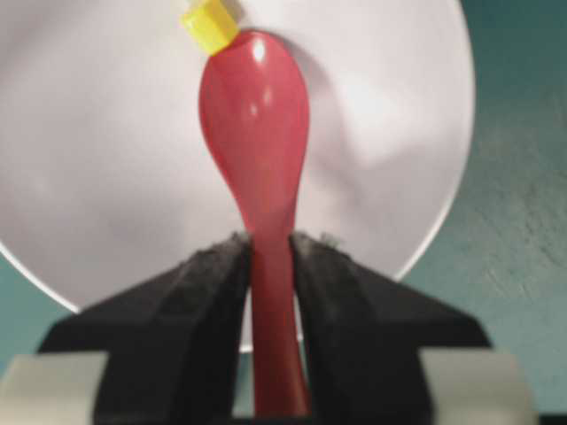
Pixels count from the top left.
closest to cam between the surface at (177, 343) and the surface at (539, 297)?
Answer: surface at (177, 343)
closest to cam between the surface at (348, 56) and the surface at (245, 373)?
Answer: surface at (348, 56)
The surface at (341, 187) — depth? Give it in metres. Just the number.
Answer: 0.214
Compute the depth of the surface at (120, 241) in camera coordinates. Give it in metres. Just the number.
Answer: 0.214
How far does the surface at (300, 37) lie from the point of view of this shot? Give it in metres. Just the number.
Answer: 0.205
